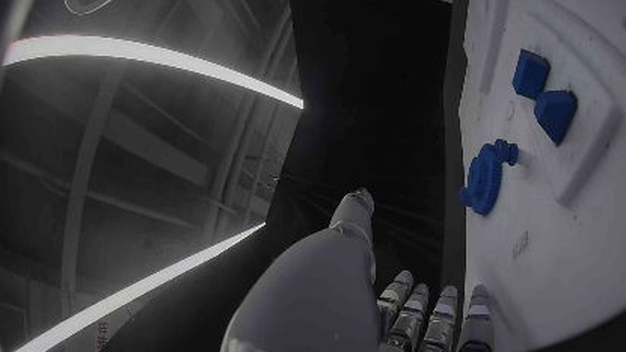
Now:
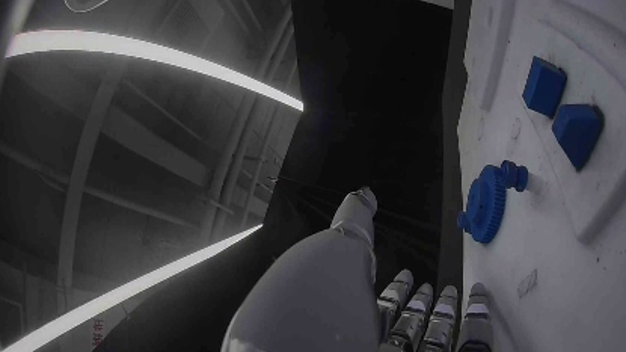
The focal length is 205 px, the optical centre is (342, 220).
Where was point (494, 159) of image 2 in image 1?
[491, 138]
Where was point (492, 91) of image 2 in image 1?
[488, 77]
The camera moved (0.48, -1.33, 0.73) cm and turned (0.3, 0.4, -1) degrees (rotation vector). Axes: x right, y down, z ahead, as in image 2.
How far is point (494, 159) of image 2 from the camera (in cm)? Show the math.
Same point in image 1: (491, 138)
Lens distortion: too large to triangulate
Depth by eye ≈ 15.1 cm
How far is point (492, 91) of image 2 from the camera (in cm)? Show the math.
Same point in image 1: (488, 77)
Lens distortion: too large to triangulate
Depth by eye ≈ 15.1 cm
